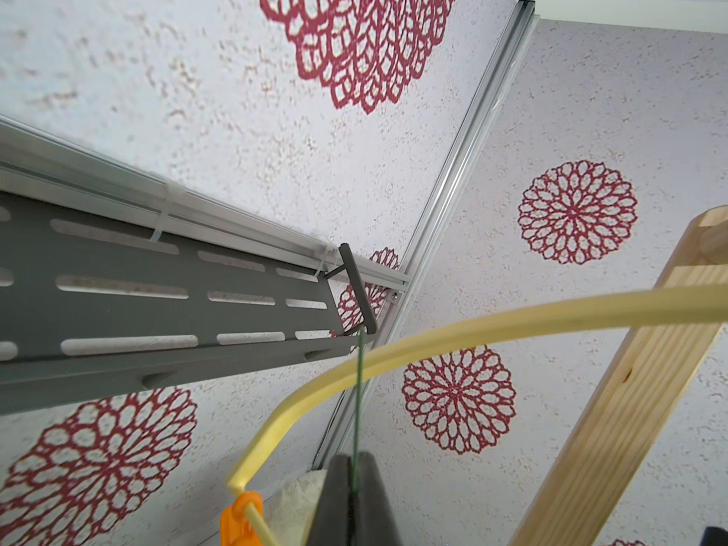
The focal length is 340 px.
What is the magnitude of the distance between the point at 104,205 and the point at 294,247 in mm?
179

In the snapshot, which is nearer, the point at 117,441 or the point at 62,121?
the point at 62,121

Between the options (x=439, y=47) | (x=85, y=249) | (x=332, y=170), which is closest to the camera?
(x=85, y=249)

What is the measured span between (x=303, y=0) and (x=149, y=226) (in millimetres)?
218

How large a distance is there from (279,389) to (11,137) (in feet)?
1.354

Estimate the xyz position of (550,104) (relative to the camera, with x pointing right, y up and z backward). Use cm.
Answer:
(33.7, 28.5, -62.1)

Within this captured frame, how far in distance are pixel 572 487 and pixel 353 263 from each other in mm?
287

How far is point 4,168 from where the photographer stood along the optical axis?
0.158 metres

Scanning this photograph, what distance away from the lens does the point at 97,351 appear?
6.92 inches

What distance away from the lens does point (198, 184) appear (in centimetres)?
27.8

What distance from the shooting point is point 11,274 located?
0.495 feet

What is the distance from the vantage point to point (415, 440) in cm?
65.9

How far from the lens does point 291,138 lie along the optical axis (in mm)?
337

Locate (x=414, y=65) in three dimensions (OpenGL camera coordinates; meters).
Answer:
(0.065, 0.255, -0.452)

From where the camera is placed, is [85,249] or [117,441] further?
[117,441]

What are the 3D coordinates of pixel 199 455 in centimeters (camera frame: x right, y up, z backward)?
(-20.3, -21.2, -41.2)

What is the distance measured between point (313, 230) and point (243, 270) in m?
0.137

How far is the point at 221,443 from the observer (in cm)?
43.5

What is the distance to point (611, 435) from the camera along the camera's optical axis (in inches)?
10.96

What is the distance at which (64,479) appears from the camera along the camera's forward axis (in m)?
0.276

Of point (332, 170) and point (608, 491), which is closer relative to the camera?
point (608, 491)

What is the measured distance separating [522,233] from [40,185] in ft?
2.083

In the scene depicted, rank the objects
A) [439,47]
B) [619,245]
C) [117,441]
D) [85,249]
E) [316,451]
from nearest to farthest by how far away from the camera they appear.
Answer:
1. [85,249]
2. [117,441]
3. [439,47]
4. [619,245]
5. [316,451]
